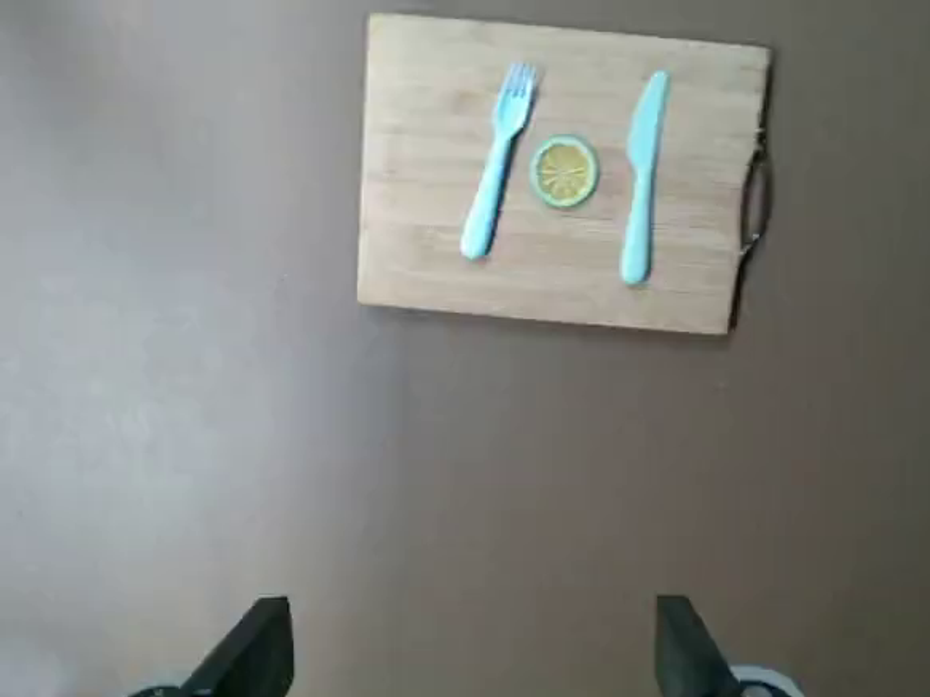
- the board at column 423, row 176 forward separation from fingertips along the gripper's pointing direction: 38.9 centimeters
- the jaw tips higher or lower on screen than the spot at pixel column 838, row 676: Higher
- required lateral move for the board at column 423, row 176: Left
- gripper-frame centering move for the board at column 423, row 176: 6.8 centimeters left and 18.8 centimeters up
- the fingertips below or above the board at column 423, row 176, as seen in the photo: Below
